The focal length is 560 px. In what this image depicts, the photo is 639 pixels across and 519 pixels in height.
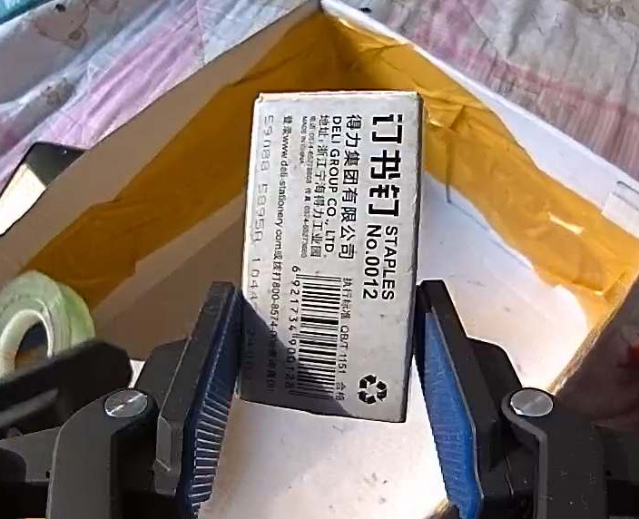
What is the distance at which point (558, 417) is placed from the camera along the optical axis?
0.079 metres

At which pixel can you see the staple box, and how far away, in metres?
(334, 250), 0.114 metres

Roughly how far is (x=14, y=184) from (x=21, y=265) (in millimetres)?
184

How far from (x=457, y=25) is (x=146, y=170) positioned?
0.937 feet

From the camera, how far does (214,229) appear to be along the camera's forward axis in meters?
0.362

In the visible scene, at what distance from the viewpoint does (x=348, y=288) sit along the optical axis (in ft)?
0.370

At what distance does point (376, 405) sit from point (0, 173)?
44.8 centimetres

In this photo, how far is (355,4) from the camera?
1.499 feet

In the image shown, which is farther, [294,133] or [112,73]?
[112,73]

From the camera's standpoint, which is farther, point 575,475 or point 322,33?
point 322,33

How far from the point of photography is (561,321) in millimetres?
300

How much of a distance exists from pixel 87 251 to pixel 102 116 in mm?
192

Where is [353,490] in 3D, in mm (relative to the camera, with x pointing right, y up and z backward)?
(18, -124, -281)

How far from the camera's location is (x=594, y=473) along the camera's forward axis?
0.067 meters

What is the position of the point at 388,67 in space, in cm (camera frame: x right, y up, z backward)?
(3.7, 10.1, -28.4)

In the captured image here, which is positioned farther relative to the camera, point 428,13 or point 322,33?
point 428,13

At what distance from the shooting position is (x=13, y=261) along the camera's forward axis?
0.269 m

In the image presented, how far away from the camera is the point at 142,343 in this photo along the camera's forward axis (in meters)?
0.342
